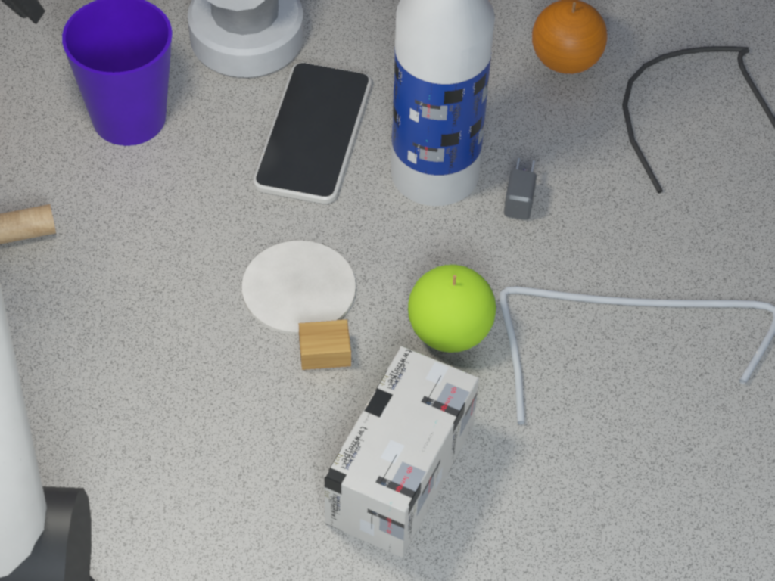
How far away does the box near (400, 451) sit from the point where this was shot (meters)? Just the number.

1.25

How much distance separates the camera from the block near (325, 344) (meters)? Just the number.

1.36

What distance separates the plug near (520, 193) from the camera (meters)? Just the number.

1.45

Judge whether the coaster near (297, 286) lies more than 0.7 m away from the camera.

Yes

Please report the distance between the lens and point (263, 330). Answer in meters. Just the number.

1.39

